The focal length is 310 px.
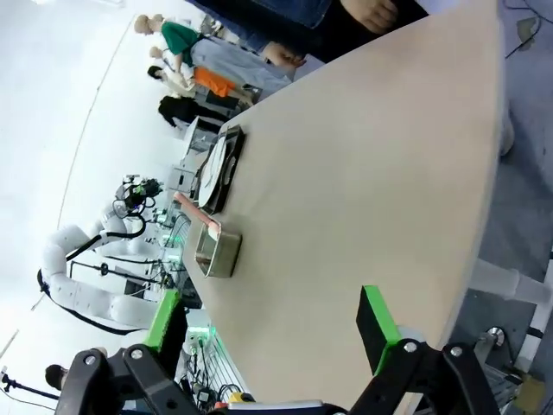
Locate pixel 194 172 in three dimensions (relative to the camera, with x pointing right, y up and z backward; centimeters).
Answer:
(-74.0, 36.3, -272.3)

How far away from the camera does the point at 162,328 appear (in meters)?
0.104

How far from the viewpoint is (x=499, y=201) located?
0.932 metres

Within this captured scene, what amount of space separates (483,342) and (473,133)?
35.07 inches

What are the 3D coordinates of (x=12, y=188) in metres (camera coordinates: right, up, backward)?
(-4.025, 0.367, -3.525)

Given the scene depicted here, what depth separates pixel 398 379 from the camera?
0.254ft

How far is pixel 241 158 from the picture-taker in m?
0.877

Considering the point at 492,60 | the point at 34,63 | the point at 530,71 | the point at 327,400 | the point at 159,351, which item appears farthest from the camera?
the point at 34,63

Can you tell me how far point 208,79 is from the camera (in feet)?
12.151

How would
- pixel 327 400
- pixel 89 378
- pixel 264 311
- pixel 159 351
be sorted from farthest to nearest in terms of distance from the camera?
pixel 264 311
pixel 327 400
pixel 159 351
pixel 89 378

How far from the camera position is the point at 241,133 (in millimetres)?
918

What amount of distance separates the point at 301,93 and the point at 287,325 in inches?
17.81

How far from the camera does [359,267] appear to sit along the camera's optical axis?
0.341 meters

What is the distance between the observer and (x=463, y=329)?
0.912 m

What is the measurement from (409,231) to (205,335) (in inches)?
39.83

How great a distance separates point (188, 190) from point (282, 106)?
216.4 cm

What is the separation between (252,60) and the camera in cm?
241.5

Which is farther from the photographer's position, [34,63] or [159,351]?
[34,63]

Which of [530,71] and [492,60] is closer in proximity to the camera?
[492,60]

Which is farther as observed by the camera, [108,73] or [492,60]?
[108,73]

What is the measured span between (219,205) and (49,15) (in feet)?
18.189

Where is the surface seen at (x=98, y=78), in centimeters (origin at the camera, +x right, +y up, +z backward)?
(-284.6, 213.7, -408.0)

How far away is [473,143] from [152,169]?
194.91 inches
